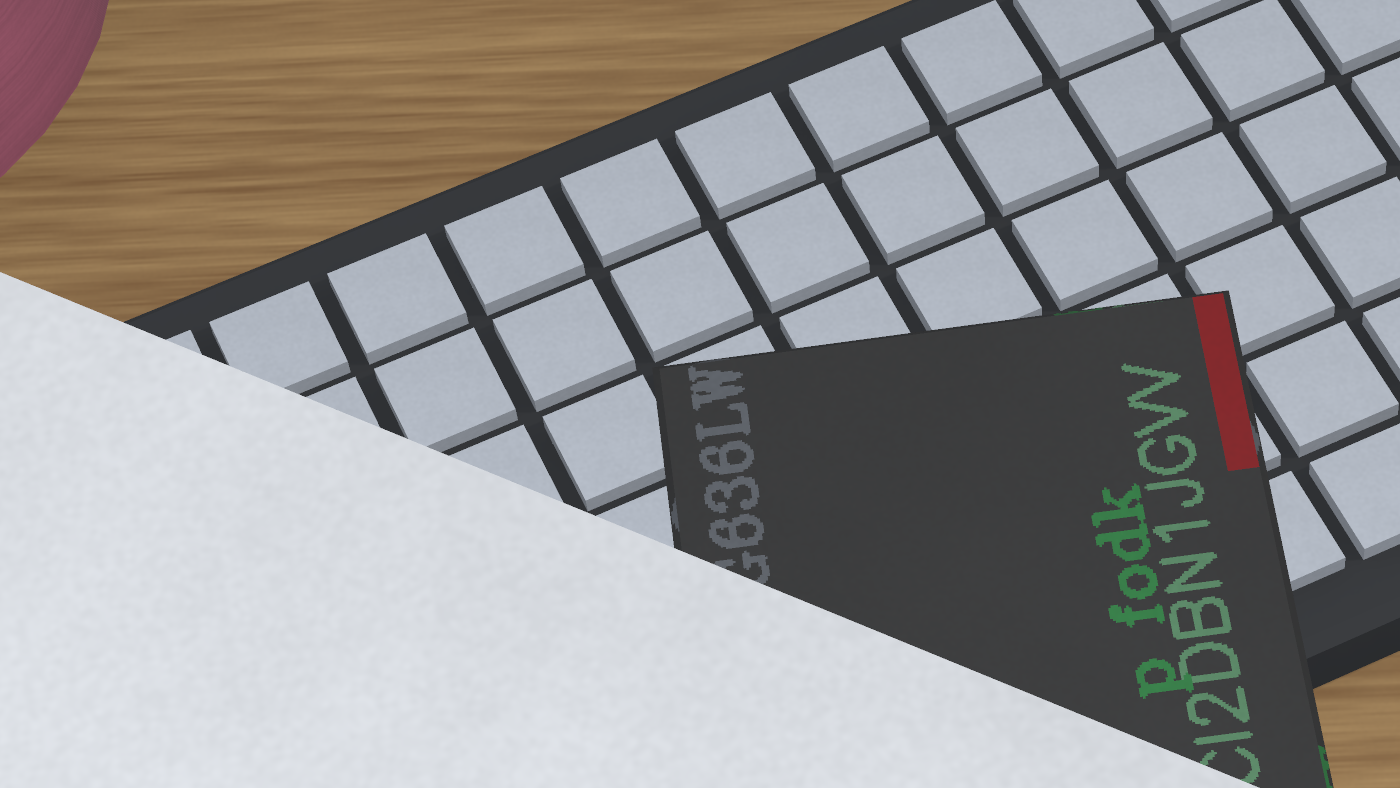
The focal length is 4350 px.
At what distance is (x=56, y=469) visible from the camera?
0.895ft

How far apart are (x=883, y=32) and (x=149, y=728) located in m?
0.419

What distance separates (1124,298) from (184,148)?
0.504 feet

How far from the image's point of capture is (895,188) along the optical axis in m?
0.650

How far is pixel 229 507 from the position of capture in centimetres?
27.0

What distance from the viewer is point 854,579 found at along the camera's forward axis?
18.08 inches

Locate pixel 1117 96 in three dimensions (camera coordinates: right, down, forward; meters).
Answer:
(0.063, -0.045, 0.656)

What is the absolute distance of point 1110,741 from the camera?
0.256 meters

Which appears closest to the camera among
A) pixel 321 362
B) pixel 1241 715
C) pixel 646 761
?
pixel 646 761

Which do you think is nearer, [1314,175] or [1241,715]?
[1241,715]

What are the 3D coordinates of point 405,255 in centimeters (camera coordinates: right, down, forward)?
(-4.4, -2.1, 65.1)

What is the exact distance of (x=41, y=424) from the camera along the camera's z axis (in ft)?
0.901

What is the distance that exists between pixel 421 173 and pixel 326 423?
40.9cm

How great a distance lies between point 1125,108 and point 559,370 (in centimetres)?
9.5

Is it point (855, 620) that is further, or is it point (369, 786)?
point (855, 620)

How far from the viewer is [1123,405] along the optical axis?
0.468 metres

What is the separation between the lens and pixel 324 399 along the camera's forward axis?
638 mm

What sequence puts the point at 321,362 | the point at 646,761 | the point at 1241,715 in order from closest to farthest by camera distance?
the point at 646,761, the point at 1241,715, the point at 321,362

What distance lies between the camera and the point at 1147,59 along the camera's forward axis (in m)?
0.659

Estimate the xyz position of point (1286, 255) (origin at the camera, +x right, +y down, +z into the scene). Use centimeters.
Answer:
(8.6, -2.0, 63.8)

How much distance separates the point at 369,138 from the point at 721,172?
0.063 meters

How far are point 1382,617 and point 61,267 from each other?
0.212 metres
